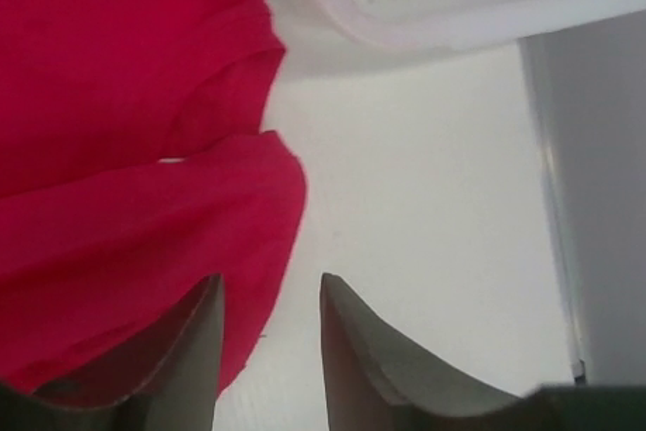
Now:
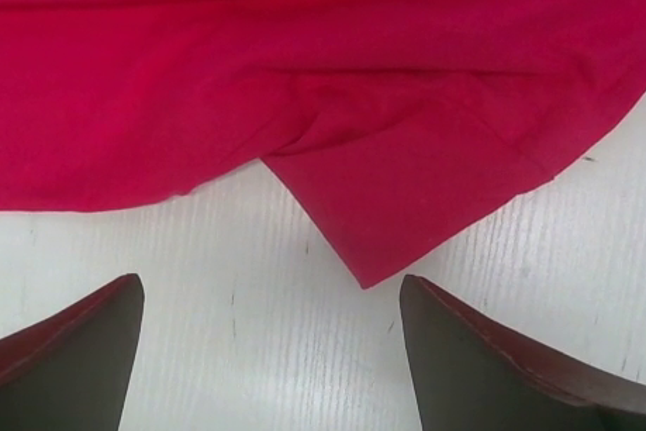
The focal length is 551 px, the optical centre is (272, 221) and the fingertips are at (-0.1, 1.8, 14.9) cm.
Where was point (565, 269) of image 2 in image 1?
[275, 423]
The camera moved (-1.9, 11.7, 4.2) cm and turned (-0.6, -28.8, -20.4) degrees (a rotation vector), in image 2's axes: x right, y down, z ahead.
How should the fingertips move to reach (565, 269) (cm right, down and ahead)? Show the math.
Match in image 1: (275, 423)
Lens distortion: small
Corrected for the turn = (275, 423) rotated by (0.6, 28.8, 20.4) degrees = (488, 477)
Parallax in y = 477 − 269 = 208 px
Pixels from centre = 477 − 221 = 256 px
Depth = (focal length × move down − pixels from centre × move ahead) / parallax = (551 × 11.7 − 256 × 4.2) / 208 = (6446.7 − 1075.2) / 208 = 5371.5 / 208 = 25.8 cm
Right of the camera ≈ 13.9 cm
Down from the camera ≈ 2.3 cm
Offset = (right, down, depth) − fingertips = (13.9, 2.3, 25.8) − (-0.1, 1.8, 14.9) = (14.0, 0.5, 10.9) cm
Between the fingers? no
